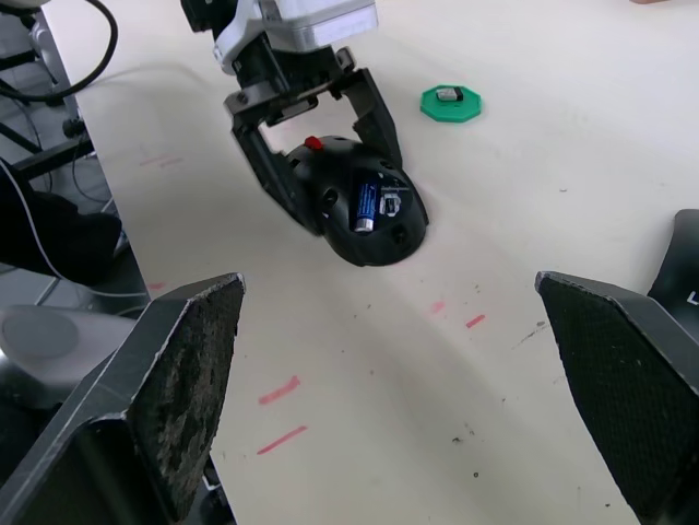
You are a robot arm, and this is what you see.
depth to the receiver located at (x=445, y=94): 12.6 inches
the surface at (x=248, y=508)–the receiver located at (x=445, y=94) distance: 11.4 inches
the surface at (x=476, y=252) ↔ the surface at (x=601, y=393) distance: 6.6 inches
